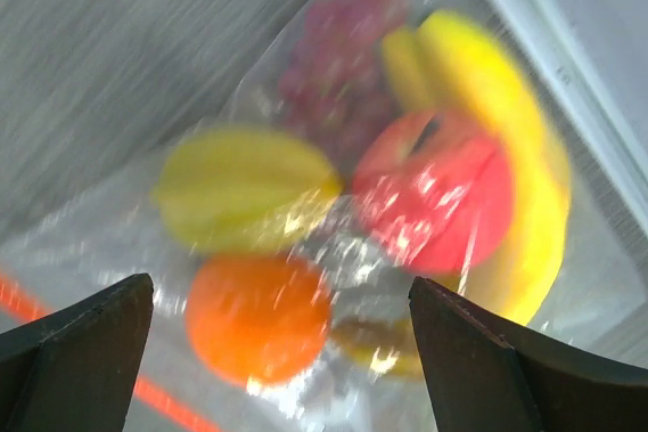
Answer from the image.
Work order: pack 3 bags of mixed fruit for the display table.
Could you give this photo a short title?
Colorful fruit under clear plastic
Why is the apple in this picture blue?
It isn't blue; the apple is red.
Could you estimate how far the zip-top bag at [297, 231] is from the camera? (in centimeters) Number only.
21.0
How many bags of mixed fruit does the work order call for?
3 bags
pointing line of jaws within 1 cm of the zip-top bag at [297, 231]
no
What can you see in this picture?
A clear plastic bag over an apple, bananas, grapes, a star fruit, an orange fruit and another yellowish item, with two dark gripper fingers in front.
